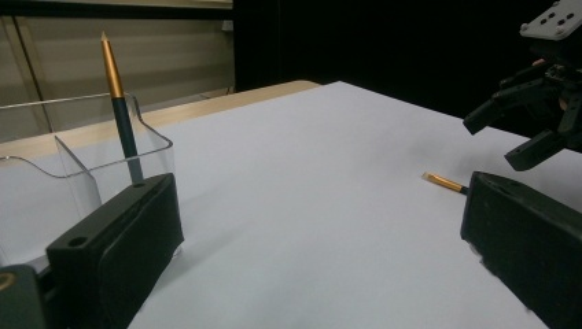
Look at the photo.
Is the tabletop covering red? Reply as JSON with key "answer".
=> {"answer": "no"}
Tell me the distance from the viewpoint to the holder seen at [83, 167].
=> 14.8 centimetres
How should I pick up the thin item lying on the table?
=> Grip its handle gently.
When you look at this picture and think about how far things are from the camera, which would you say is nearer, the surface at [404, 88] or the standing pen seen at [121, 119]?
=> the standing pen seen at [121, 119]
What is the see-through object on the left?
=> It is a clear plastic container with a divider inside.
